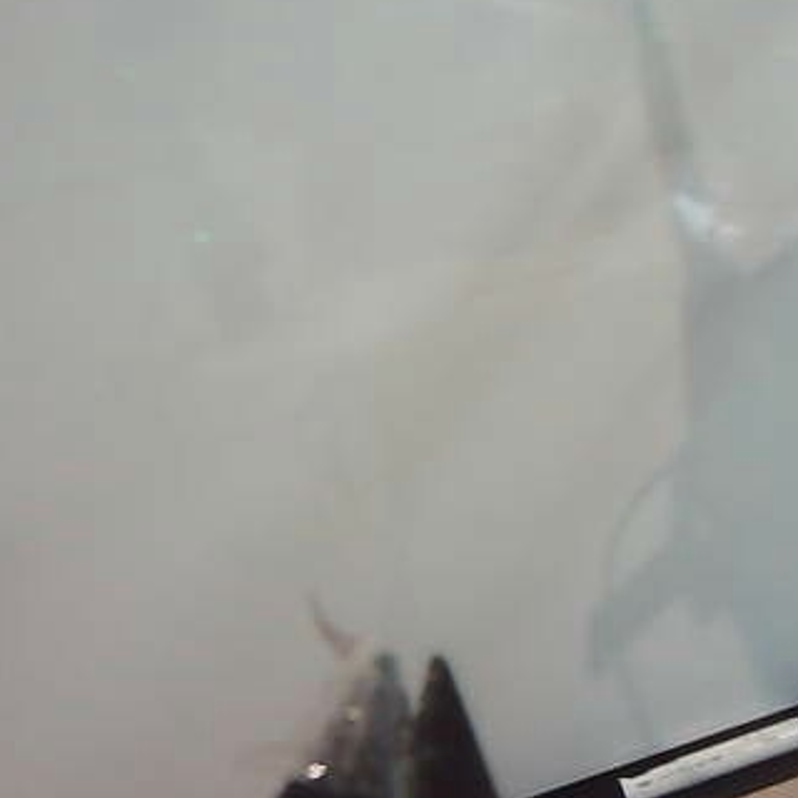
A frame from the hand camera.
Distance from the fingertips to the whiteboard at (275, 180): forty-one centimetres.
